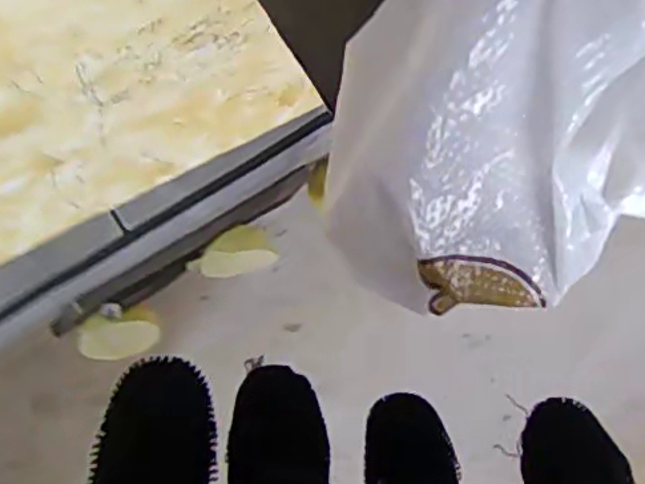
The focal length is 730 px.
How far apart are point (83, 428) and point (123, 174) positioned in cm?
13.5

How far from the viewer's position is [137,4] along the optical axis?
0.31 metres

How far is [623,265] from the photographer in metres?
0.40

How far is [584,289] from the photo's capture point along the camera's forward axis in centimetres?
39.2

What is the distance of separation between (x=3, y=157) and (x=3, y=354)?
149 mm

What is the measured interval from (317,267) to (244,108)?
0.10m

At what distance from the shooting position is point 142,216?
456 millimetres

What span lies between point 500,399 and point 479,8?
1.033ft

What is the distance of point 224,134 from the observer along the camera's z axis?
0.43 metres

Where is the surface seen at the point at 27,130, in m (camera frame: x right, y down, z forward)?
(-0.121, -0.047, 0.351)

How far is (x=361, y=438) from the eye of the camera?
1.241ft

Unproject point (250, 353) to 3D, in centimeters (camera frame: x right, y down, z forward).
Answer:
(-3.6, 6.1, 41.6)

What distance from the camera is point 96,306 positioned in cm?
47.2

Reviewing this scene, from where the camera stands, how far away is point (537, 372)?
0.37m

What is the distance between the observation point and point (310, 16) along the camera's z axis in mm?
203

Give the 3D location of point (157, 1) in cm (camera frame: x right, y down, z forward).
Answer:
(-6.3, -9.6, 31.7)

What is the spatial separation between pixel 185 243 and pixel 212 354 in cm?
8.7
